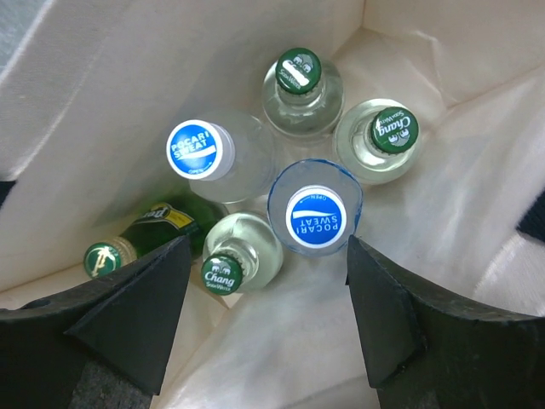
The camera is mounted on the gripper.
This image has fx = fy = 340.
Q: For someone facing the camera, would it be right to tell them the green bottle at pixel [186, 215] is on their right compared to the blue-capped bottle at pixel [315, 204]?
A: yes
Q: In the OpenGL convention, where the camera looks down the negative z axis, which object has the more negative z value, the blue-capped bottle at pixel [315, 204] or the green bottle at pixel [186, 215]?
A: the green bottle
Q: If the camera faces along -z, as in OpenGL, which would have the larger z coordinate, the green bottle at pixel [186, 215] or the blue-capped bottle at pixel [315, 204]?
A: the blue-capped bottle
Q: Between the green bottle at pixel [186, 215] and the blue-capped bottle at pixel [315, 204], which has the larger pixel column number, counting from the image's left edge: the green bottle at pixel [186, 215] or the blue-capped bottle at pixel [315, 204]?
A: the blue-capped bottle
